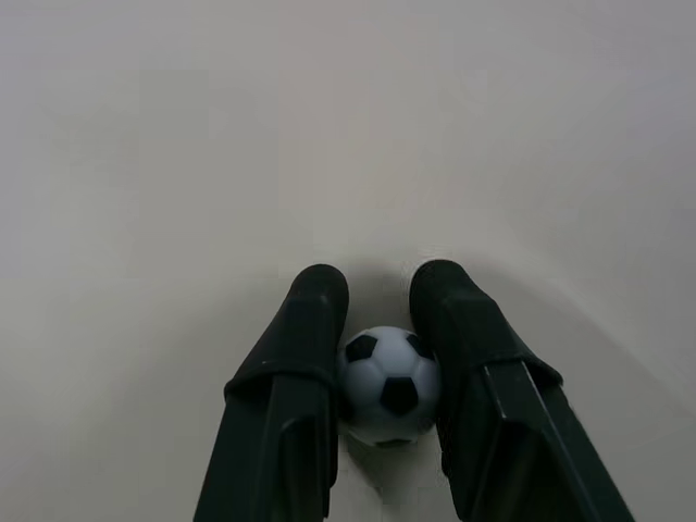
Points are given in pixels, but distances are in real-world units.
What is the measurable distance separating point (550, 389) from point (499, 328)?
1.1cm

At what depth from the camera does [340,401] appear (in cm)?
7.6

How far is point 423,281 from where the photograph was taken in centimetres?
8.6

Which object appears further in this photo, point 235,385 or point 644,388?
point 644,388

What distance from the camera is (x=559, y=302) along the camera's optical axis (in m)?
0.098

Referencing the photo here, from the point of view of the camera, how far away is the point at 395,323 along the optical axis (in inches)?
3.87

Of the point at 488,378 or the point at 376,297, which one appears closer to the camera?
the point at 488,378

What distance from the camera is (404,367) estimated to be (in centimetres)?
7.4

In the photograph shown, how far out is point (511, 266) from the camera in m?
0.103

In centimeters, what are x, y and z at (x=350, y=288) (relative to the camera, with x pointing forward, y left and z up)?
(10.3, -0.1, -0.6)

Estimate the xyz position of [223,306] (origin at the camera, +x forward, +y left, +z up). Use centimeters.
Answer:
(9.9, 2.9, -1.0)

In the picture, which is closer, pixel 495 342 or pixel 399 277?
pixel 495 342

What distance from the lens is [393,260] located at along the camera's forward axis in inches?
4.19

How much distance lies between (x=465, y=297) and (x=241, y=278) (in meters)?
0.054

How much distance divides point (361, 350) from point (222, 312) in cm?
3.7

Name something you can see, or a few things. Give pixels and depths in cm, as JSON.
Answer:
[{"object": "tiny white soccer ball", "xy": [390, 383], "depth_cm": 7.3}]

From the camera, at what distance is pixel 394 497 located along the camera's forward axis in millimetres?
83

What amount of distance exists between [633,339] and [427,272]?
0.160 feet
